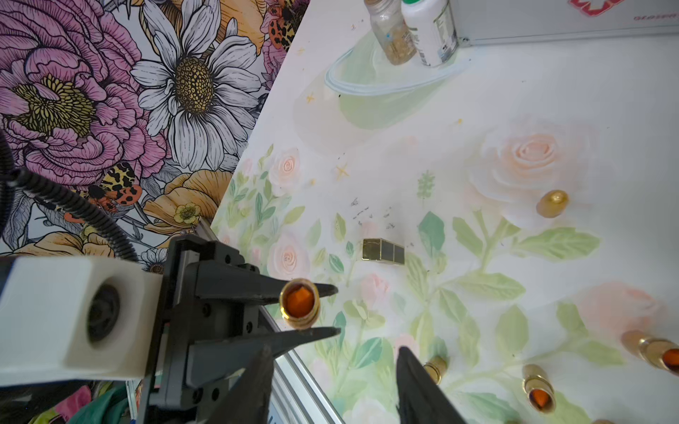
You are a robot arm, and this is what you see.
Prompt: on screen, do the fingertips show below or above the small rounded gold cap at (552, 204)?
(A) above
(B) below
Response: (B) below

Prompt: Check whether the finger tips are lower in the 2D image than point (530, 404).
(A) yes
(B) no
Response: (B) no

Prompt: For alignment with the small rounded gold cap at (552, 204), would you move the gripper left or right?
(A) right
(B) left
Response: (A) right

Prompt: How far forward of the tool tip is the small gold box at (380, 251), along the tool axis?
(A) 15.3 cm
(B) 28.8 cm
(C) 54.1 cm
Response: (A) 15.3 cm

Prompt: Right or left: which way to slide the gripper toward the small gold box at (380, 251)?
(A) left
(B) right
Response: (B) right

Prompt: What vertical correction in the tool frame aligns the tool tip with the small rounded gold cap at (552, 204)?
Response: Up 0.6 cm.

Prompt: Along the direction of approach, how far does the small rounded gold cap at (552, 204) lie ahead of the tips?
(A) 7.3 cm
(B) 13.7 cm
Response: (B) 13.7 cm

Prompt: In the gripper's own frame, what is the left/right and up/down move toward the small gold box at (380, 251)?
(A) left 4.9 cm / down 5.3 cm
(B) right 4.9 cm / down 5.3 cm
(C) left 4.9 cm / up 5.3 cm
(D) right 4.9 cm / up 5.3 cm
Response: (B) right 4.9 cm / down 5.3 cm

